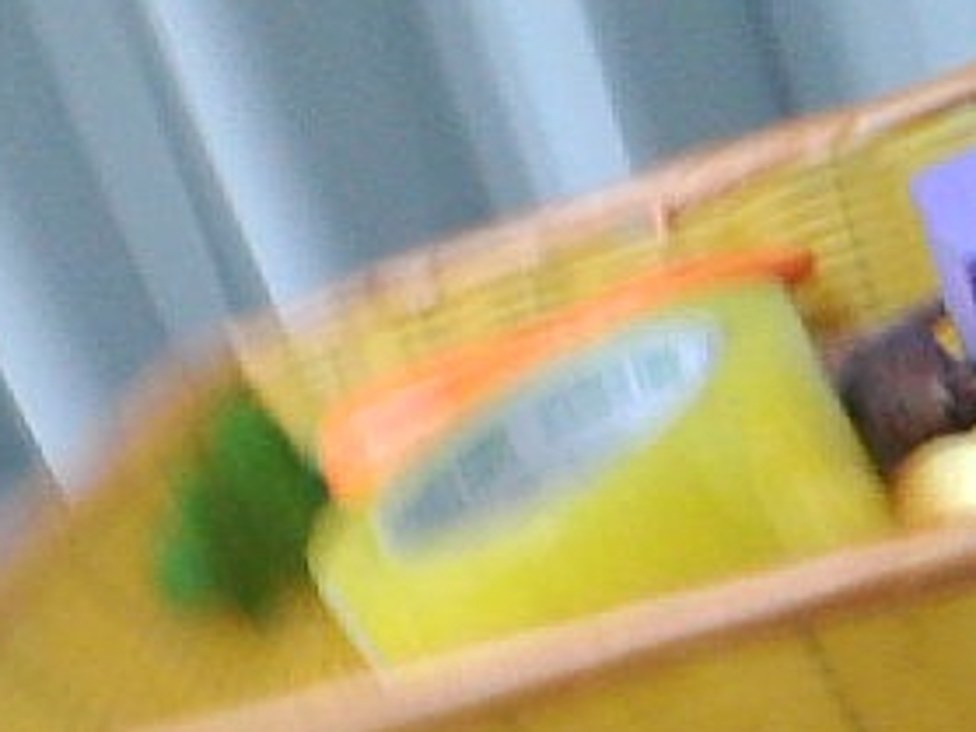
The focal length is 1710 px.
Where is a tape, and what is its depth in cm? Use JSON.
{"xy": [676, 453], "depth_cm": 31.4}
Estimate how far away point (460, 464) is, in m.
0.38
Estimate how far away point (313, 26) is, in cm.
68.5
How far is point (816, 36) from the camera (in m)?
0.67
